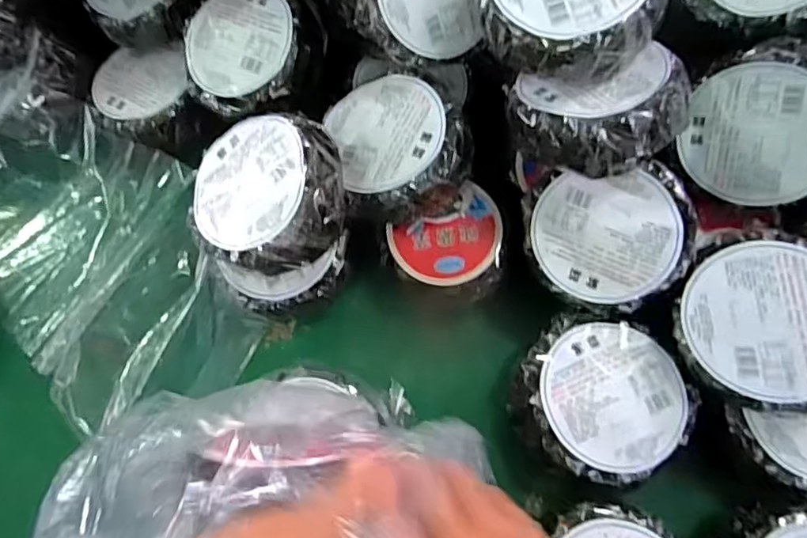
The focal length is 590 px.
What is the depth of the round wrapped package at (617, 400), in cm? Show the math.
Opposite edges: (516, 397), (696, 397)
Real span ≈ 20.5 cm
Span in pixels = 696 - 516 = 180 px
Distance from the camera = focal length · real span / span in pixels = 590 · 20.5 / 180 = 67.2 cm
